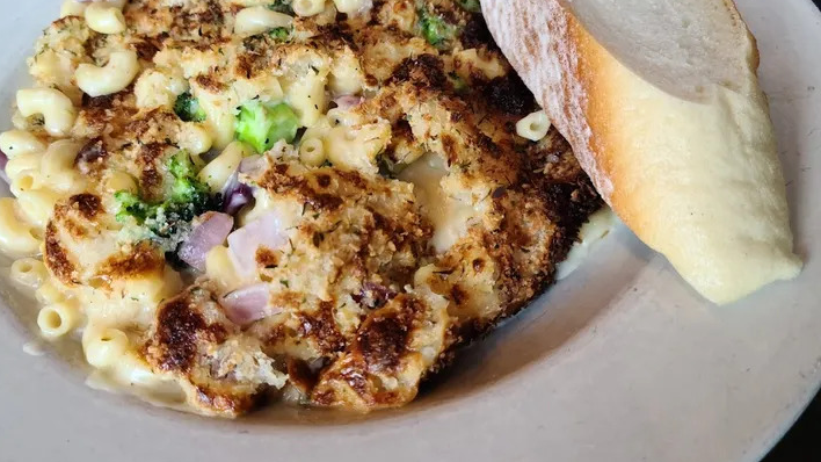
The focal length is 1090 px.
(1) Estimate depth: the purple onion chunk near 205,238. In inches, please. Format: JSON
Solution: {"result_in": 14.1}
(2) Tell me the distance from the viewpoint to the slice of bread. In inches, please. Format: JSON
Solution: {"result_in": 13.3}
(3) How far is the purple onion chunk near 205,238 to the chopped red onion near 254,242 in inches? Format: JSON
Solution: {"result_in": 0.8}
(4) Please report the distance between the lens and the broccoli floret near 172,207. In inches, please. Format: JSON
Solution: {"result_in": 14.3}
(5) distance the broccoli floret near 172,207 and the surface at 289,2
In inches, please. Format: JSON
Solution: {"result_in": 4.0}
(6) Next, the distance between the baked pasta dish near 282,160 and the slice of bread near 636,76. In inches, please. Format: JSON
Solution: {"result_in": 4.6}
